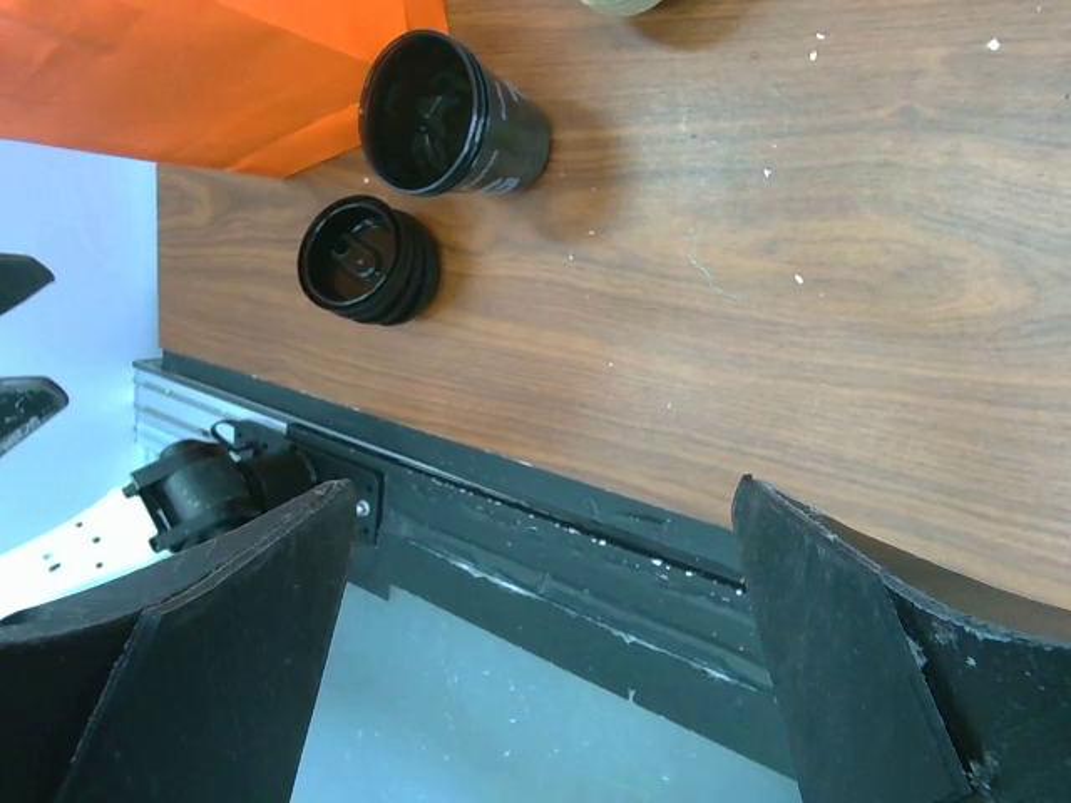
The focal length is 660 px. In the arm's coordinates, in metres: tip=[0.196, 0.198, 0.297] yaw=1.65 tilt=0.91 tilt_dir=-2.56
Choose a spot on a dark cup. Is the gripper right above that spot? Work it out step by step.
Dark cup: at (444, 126)
Where the gripper would land: (799, 394)
Error right in the picture: about -0.216 m
Error up in the picture: about 0.172 m
Picture right, in the arm's axes = (cos(yaw), sin(yaw)) = (cos(1.65), sin(1.65)) = (-0.079, 0.997)
Picture up, in the arm's axes = (-sin(yaw), cos(yaw)) = (-0.997, -0.079)
Move = error right * picture right + error up * picture up = -0.216 * (-0.079, 0.997) + 0.172 * (-0.997, -0.079) = (-0.154, -0.229) m
New position = tip + move = (0.196, 0.198) + (-0.154, -0.229) = (0.042, -0.031) m
Length of the move = sqrt((-0.154)^2 + (-0.229)^2) = 0.276 m
Lined up (within 0.02 m)? 0.276 >= 0.02, so no
